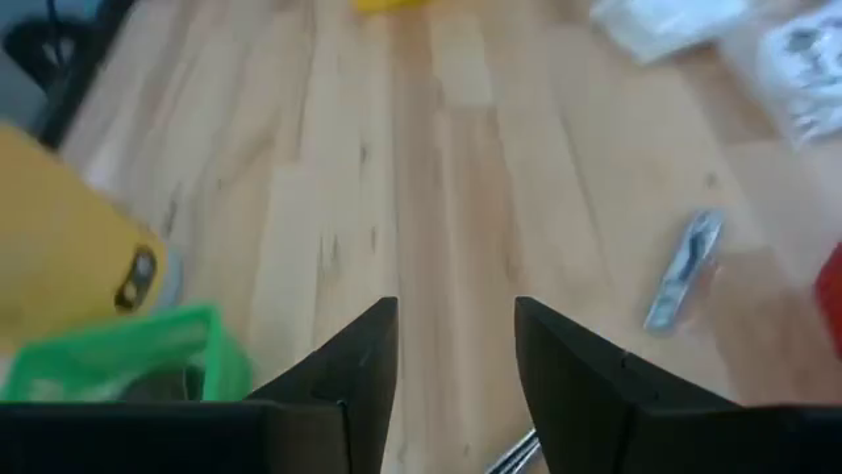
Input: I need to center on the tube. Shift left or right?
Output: Right, that's it.
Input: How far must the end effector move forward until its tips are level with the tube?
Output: 114 mm.
